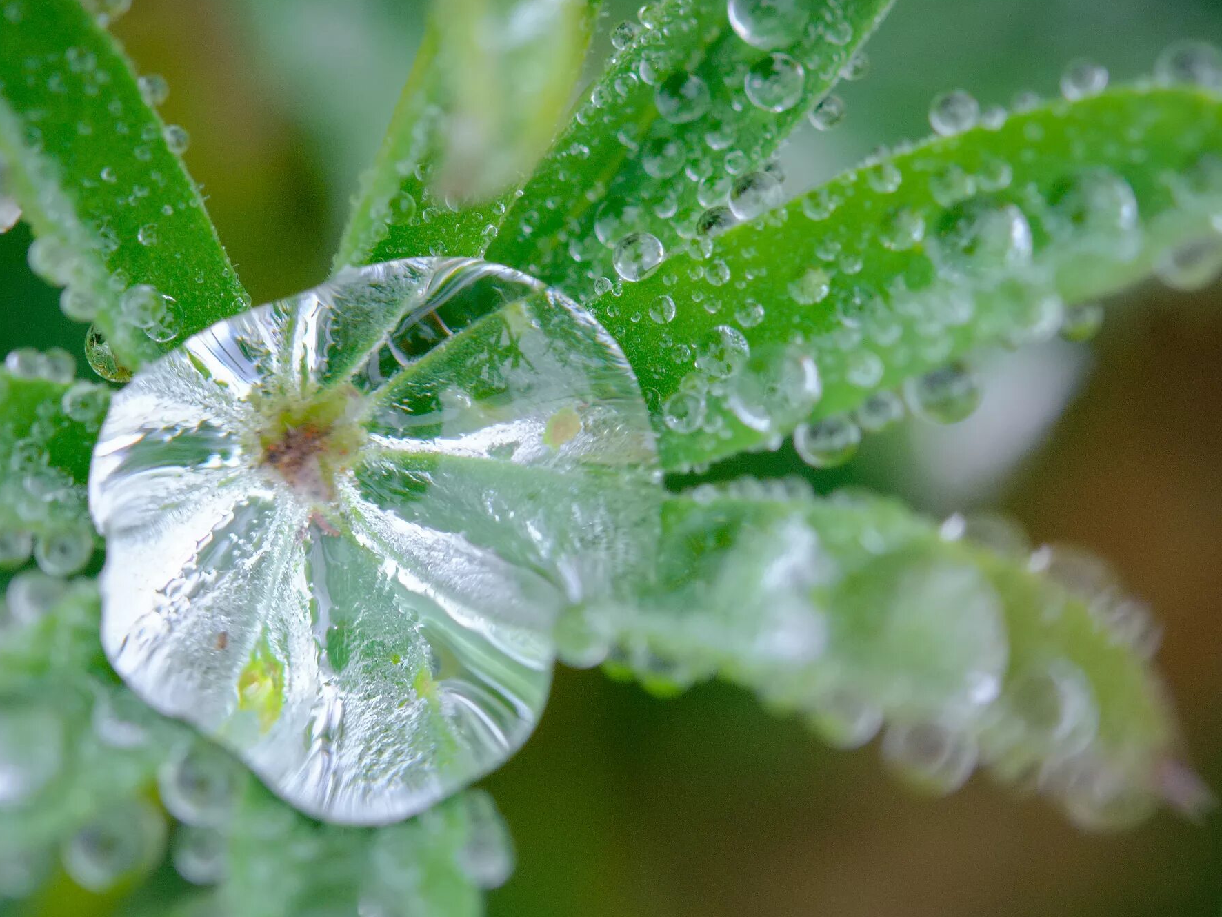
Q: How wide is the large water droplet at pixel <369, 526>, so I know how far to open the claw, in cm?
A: 1.0 cm
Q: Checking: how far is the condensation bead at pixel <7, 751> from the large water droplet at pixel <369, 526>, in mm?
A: 8 mm
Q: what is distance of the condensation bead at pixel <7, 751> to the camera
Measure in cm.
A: 2.7 cm
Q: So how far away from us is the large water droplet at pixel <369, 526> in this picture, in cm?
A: 3.1 cm
